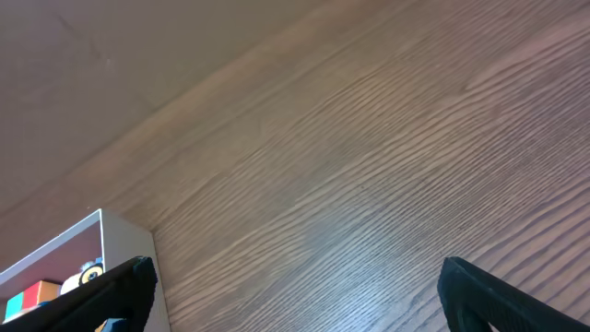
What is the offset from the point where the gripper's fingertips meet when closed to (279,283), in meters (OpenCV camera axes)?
(-0.014, 0.099, 0.241)

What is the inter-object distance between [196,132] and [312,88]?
0.218 metres

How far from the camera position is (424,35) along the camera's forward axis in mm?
460

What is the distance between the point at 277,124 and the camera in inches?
18.48

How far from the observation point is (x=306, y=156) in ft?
1.366

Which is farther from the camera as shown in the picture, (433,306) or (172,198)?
(172,198)

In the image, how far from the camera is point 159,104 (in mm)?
608

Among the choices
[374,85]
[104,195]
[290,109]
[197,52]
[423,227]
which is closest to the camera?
[423,227]

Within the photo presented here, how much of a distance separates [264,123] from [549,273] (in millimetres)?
385

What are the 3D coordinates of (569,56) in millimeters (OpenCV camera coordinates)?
(334, -130, 358)

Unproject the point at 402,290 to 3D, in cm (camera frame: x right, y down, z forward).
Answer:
(10.7, 12.3, 29.0)

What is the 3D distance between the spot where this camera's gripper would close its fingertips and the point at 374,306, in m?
0.237

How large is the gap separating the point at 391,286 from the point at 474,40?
1.184ft

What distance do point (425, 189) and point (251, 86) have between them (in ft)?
1.152

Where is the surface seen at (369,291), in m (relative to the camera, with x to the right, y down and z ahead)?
(0.077, 0.128, 0.300)

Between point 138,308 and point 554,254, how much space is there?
0.332 m

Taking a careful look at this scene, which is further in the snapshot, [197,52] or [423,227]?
[197,52]

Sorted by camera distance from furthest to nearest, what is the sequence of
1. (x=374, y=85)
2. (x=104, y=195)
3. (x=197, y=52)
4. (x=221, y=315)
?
1. (x=197, y=52)
2. (x=104, y=195)
3. (x=374, y=85)
4. (x=221, y=315)

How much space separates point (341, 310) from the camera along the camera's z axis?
30.0 cm

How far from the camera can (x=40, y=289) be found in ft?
1.265

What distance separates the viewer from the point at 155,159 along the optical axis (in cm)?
53.0

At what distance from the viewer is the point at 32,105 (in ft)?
1.669

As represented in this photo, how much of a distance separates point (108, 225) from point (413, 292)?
1.150 ft

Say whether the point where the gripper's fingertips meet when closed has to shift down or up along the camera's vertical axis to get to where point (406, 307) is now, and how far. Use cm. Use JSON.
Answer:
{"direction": "down", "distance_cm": 10.1}

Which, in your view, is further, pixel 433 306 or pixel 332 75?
pixel 332 75

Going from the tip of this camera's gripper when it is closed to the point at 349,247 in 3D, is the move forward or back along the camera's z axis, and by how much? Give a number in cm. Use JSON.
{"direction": "forward", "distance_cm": 23.5}

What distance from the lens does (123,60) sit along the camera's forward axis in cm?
52.7
